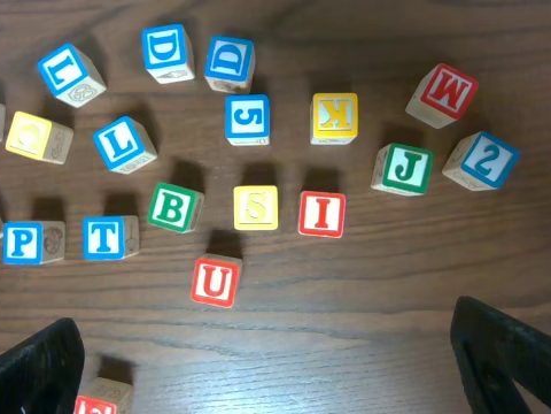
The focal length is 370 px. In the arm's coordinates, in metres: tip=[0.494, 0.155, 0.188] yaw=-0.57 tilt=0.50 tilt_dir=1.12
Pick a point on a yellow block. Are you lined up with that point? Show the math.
Yellow block: at (254, 197)
Spot straight below the gripper: (273, 268)
Offset right in the image ≈ -0.012 m
Offset up in the image ≈ 0.052 m
Image right, in the arm's axes = (cos(yaw), sin(yaw)) = (cos(-0.57), sin(-0.57)) = (0.842, -0.540)
Image up, in the arm's axes = (-sin(yaw), cos(yaw)) = (0.540, 0.842)
Move = offset right · image right + offset up · image up = -0.012 · (0.842, -0.540) + 0.052 · (0.540, 0.842) = (0.018, 0.050) m
Goal = tip + move = (0.494, 0.155) + (0.018, 0.050) = (0.512, 0.205) m
Length of the move = √(0.018² + 0.050²) = 0.053 m
Lined up (within 0.02 m)? 0.053 ≥ 0.02, so no
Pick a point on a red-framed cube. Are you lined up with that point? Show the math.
Red-framed cube: at (320, 205)
Spot straight below the gripper: (273, 268)
Offset right in the image ≈ 0.033 m
Offset up in the image ≈ 0.046 m
Image right, in the arm's axes = (cos(yaw), sin(yaw)) = (cos(-0.57), sin(-0.57)) = (0.842, -0.540)
Image up, in the arm's axes = (-sin(yaw), cos(yaw)) = (0.540, 0.842)
Move = offset right · image right + offset up · image up = 0.033 · (0.842, -0.540) + 0.046 · (0.540, 0.842) = (0.053, 0.021) m
Goal = tip + move = (0.494, 0.155) + (0.053, 0.021) = (0.547, 0.176) m
Length of the move = √(0.053² + 0.021²) = 0.057 m
Lined up (within 0.02 m)? 0.057 ≥ 0.02, so no
